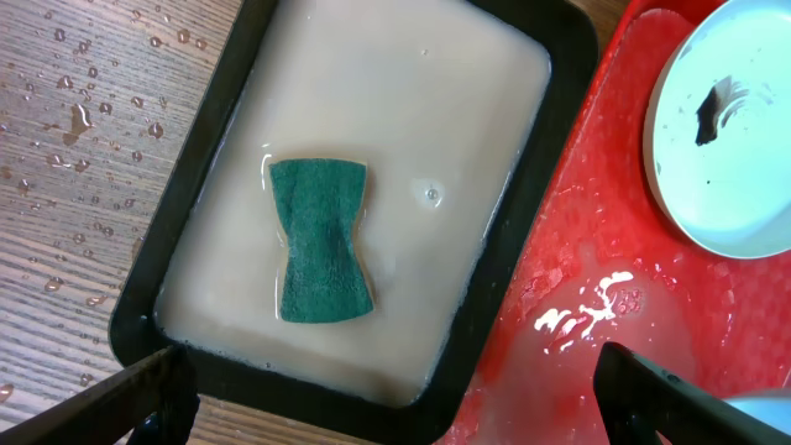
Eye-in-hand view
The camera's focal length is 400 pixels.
Straight-line range from the fingertips to the green sponge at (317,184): 15.4 cm.
Taken left-right from the claw, the red tray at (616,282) is located 15.9 cm right.
Looking down the gripper's axis, the fingertips are behind the red tray by 17.0 cm.
